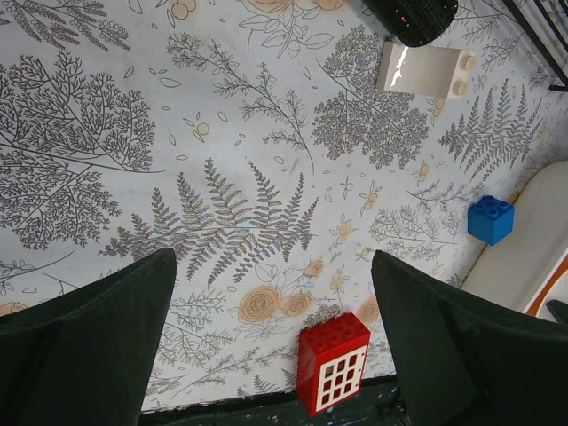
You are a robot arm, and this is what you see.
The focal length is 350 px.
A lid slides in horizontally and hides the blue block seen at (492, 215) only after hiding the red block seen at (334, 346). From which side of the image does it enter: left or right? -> Left
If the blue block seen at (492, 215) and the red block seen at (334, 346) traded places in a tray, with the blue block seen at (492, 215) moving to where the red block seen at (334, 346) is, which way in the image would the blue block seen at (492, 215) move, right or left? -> Left
